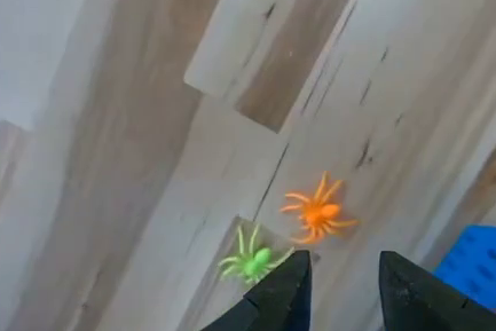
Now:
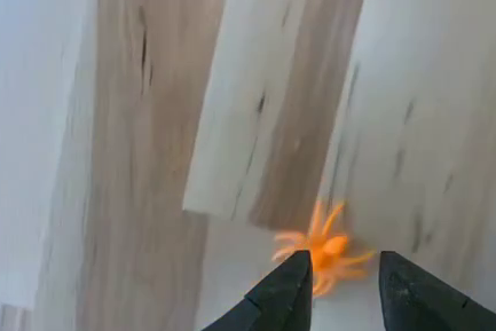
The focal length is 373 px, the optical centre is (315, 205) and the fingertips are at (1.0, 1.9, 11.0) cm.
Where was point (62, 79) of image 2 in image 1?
out of view
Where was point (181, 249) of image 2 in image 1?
[173, 114]
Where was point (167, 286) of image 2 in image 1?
[154, 143]
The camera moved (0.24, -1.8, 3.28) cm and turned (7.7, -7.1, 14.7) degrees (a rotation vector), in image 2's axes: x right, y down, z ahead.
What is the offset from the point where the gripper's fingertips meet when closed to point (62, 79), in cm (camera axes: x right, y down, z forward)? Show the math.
Match in image 1: out of view, so can't triangulate
Estimated depth: about 12.0 cm
Right of the camera: about -8.3 cm
Down from the camera: about -4.1 cm
From the fingertips = (right, down, depth) - fingertips = (-8.3, -4.1, 12.0) - (1.0, 1.9, 11.0) = (-9.3, -6.0, 1.0) cm
Would the fingertips close on that exact spot? no
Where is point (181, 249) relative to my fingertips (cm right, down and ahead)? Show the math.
Match in image 1: (173, 114)
Lens distortion: small
Without the rotation = (173, 114) rotated by (-7.7, 7.1, -14.7) degrees = (214, 199)
Disparity in y = 199 - 249 = -50 px
Pixels from centre = 199 - 205 = -6 px
Depth = (focal length * move down - pixels from centre * move ahead) / disparity = (373 * (-1.8) - (-6) * 3.28) / (-50) = (-671.4 - (-19.68)) / (-50) = -651.72 / (-50) = 13.0 cm
Right of the camera = (x - centre x) * depth / focal length = (181 - 315) * 13.0 / 373 = -4.7 cm
Down from the camera = (y - centre y) * depth / focal length = (249 - 205) * 13.0 / 373 = 1.5 cm
From the fingertips = (right, down, depth) - fingertips = (-4.7, 1.5, 13.0) - (1.0, 1.9, 11.0) = (-5.7, -0.4, 2.0) cm
Would the fingertips close on that exact spot? no
